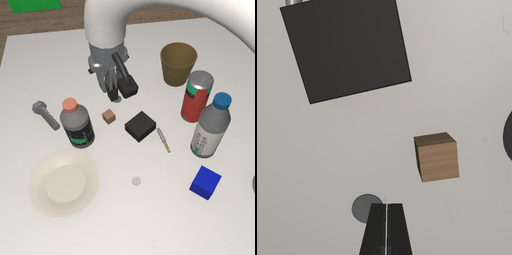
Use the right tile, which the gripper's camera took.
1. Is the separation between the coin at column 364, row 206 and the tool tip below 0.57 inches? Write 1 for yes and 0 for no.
0
